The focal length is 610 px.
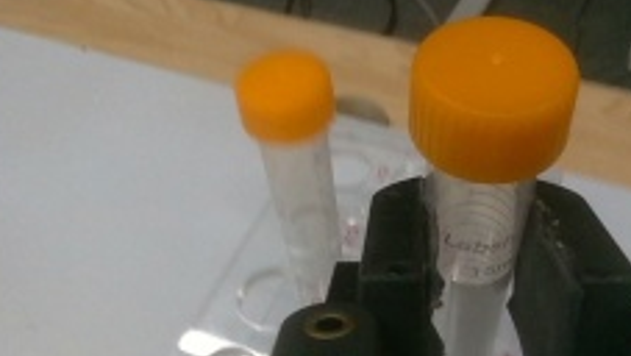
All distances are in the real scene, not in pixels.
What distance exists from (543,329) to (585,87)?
0.293m

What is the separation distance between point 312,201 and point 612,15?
1.528 m

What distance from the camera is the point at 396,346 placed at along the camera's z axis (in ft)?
0.249

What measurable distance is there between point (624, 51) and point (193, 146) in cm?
130.9

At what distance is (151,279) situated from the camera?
9.86 inches

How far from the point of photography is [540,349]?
81 millimetres

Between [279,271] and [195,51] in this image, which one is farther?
[195,51]

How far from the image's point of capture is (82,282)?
0.830 ft

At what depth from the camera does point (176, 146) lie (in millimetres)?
303

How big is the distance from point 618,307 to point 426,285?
2.4 cm

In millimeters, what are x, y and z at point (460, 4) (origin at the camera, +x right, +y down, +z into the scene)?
(353, -424, 1450)

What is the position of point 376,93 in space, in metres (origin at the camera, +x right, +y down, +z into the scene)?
(0.036, -0.049, 0.348)

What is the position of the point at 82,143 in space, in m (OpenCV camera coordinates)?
(-0.110, -0.016, 0.311)

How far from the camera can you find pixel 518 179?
0.061 m

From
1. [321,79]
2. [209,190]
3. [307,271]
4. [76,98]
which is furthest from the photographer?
[76,98]

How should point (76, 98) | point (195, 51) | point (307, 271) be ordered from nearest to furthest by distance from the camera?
point (307, 271), point (76, 98), point (195, 51)

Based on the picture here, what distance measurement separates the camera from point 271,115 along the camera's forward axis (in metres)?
0.130

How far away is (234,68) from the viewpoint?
37.7 centimetres

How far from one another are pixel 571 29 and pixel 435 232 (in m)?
1.491

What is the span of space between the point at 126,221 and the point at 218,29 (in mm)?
177

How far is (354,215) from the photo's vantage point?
0.261 m

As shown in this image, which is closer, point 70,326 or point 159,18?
point 70,326

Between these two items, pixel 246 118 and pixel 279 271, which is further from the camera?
pixel 279 271
